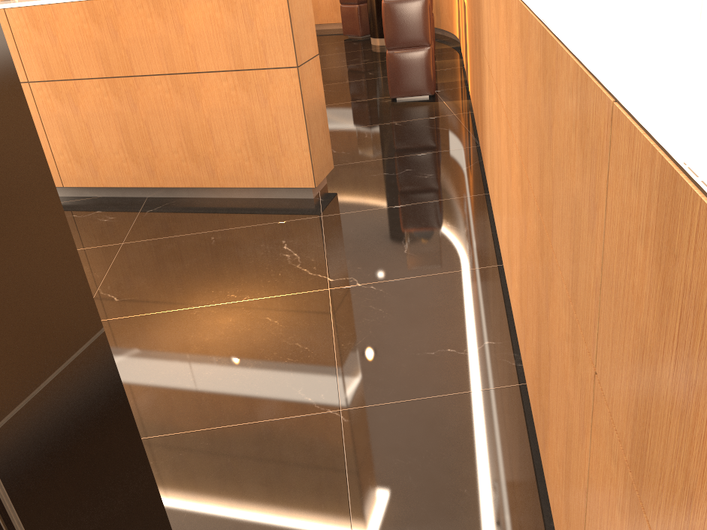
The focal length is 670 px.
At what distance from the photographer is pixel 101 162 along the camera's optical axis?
16.7 ft

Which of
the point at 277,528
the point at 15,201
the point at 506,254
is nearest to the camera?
the point at 15,201

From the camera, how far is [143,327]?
342 cm

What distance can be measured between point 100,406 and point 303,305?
6.14ft

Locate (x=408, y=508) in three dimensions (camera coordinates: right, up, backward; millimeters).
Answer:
(181, -803, -2197)

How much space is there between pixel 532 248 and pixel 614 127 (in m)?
1.13

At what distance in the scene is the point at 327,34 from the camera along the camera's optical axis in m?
11.5

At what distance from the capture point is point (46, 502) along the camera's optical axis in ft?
4.74

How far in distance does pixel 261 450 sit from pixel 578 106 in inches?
70.0

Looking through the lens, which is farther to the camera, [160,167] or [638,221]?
[160,167]

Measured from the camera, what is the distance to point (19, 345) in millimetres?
1356

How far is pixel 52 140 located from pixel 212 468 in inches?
142

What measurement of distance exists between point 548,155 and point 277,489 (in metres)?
1.46

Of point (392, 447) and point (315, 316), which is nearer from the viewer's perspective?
point (392, 447)

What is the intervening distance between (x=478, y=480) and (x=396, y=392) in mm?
563

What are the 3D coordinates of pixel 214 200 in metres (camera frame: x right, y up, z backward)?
(-1.03, 0.48, -4.94)

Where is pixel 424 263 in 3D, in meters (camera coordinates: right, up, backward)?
(0.40, 0.01, -3.69)

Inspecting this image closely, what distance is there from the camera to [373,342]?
10.1 ft

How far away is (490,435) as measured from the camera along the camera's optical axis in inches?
96.5

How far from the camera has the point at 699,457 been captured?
0.73 meters

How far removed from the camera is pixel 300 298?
3.51 meters

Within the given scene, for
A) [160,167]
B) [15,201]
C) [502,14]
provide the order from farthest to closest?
[160,167], [502,14], [15,201]

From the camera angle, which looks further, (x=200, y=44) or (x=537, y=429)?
(x=200, y=44)
